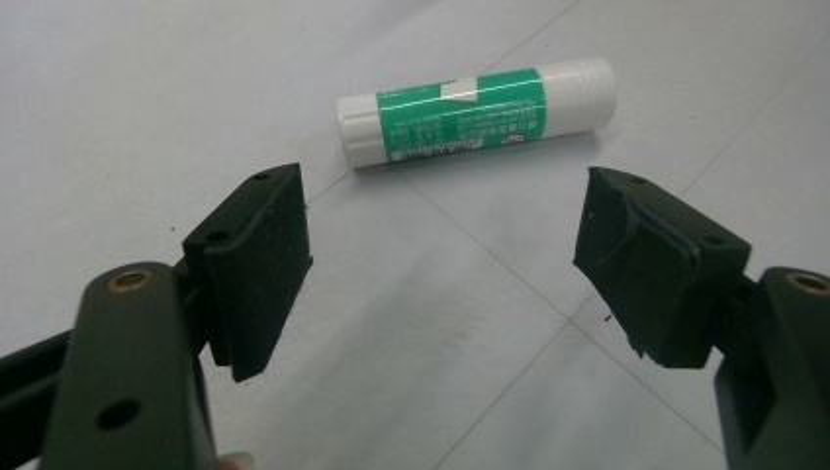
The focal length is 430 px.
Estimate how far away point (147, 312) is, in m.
0.07
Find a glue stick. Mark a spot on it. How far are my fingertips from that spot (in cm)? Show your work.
Where the fingertips would meet: pixel (433, 216), depth ≈ 10.8 cm
Glue stick: pixel (543, 102), depth ≈ 14.6 cm
Ahead = object depth - fingertip depth = 14.6 - 10.8 = 3.8 cm
Right of the fingertips ≈ 3.9 cm
Down from the fingertips ≈ -4.1 cm
Straight-line distance = √(ahead² + right² + down²) = √(3.8² + 3.9² + (-4.1)²) = 6.8 cm
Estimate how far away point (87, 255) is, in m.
0.15
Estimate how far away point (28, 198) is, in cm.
16.4
